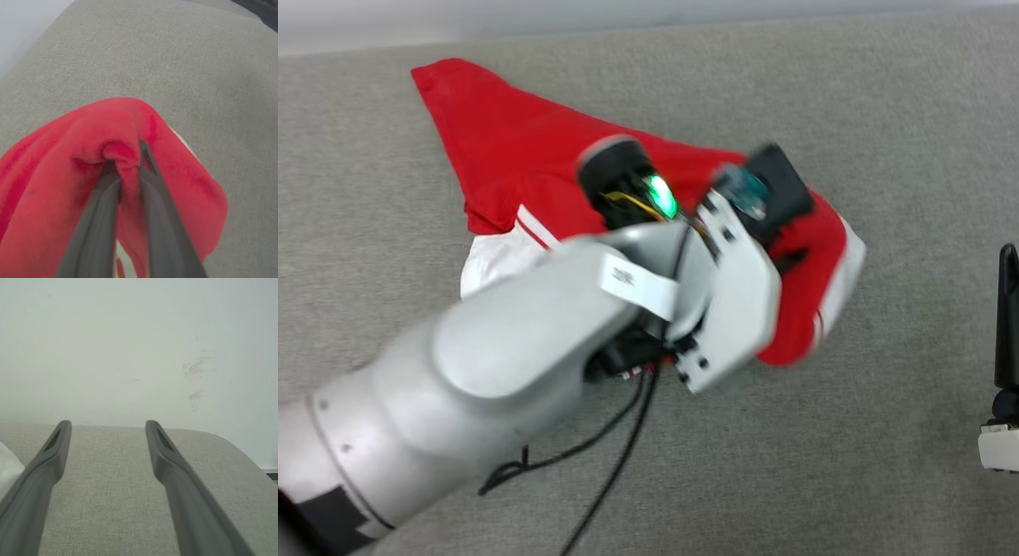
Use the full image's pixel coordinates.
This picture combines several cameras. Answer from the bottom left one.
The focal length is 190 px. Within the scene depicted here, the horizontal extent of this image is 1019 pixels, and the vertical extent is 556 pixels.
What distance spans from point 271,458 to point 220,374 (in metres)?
0.465

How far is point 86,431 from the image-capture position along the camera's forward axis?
403 mm

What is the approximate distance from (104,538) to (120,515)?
0.116 ft

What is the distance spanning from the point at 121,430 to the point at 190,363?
0.314 metres

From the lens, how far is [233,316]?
1.827ft

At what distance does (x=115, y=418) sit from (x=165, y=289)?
1.294 feet

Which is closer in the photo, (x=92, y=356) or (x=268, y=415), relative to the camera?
(x=92, y=356)

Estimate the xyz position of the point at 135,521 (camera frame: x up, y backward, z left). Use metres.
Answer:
(-0.126, -0.229, 0.004)

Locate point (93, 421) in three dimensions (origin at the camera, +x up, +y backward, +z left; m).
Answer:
(-0.015, -0.625, 0.155)

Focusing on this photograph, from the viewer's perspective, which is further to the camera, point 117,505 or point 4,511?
point 117,505

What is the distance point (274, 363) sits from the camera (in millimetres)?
647

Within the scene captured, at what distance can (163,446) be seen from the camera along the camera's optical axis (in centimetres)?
9.0

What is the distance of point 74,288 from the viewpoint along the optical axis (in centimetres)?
45.1

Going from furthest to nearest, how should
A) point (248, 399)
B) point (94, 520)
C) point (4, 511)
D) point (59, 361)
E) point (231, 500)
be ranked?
1. point (248, 399)
2. point (59, 361)
3. point (231, 500)
4. point (94, 520)
5. point (4, 511)

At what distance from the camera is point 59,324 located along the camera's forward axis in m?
0.479

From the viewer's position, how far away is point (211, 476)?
32.9 cm

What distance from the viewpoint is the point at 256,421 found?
74.0 cm

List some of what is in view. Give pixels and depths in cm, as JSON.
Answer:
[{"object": "pale wall", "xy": [108, 347], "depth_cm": 53.1}]
